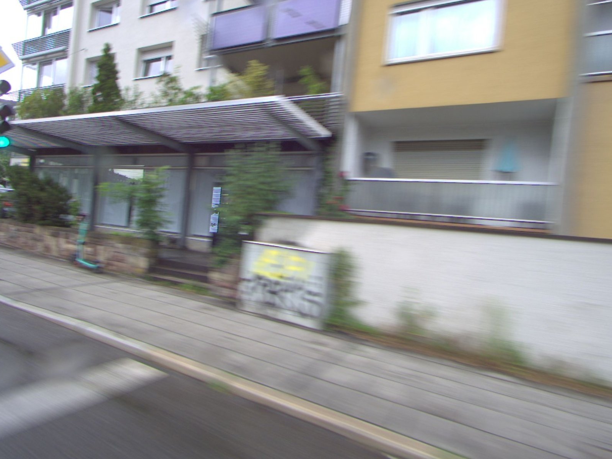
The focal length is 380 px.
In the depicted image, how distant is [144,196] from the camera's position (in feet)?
25.9

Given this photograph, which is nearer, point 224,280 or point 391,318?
point 391,318

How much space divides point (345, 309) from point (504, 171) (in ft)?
18.5

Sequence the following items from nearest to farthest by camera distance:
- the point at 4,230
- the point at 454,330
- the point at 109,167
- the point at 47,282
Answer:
the point at 454,330
the point at 47,282
the point at 4,230
the point at 109,167

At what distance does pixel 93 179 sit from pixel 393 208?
35.0ft

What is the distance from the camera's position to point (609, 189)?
7.34m

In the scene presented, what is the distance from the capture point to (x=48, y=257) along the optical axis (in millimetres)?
9260

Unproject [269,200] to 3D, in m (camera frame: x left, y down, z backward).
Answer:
(0.69, -0.53, -7.07)

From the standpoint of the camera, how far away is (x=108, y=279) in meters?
7.67

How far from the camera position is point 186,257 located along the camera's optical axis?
363 inches

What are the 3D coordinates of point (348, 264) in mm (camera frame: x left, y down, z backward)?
(-669, 540, -5992)

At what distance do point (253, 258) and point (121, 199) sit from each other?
11.8 feet

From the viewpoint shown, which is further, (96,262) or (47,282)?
(96,262)

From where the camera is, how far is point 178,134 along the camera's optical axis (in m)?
10.2

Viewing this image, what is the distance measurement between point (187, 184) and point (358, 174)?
511 cm

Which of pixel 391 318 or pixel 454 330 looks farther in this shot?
pixel 391 318

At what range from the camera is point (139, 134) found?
34.6 feet

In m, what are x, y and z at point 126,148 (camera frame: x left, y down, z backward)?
(6.31, -2.72, -13.00)

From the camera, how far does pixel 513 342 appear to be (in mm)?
4991

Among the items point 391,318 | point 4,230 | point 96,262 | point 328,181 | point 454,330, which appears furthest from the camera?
point 4,230

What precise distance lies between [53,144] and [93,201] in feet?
8.63

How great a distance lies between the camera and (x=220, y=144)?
11.0 m

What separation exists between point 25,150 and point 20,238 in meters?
6.79
